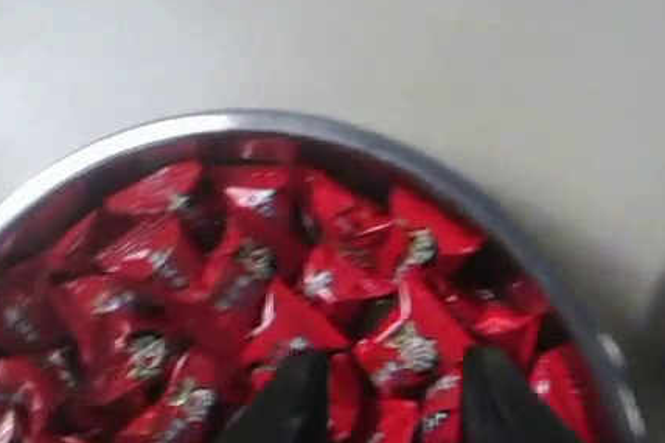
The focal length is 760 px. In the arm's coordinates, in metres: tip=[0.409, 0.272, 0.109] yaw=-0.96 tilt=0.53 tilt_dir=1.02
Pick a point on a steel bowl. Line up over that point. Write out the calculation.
Steel bowl: pixel (50, 201)
Where the gripper would land: (480, 351)
Error right in the picture ≈ -0.134 m
Error up in the picture ≈ 0.045 m
Picture right, in the arm's axes = (cos(yaw), sin(yaw)) = (cos(-0.96), sin(-0.96)) = (0.574, -0.819)
Picture up, in the arm's axes = (-sin(yaw), cos(yaw)) = (0.819, 0.574)
Move = error right × picture right + error up × picture up = -0.134 × (0.574, -0.819) + 0.045 × (0.819, 0.574) = (-0.040, 0.136) m
Target = tip + move = (0.409, 0.272) + (-0.040, 0.136) = (0.369, 0.408) m
Length of the move = √((-0.040)² + 0.136²) = 0.142 m
Lined up before moving (within 0.02 m)? 0.142 ≥ 0.02, so no
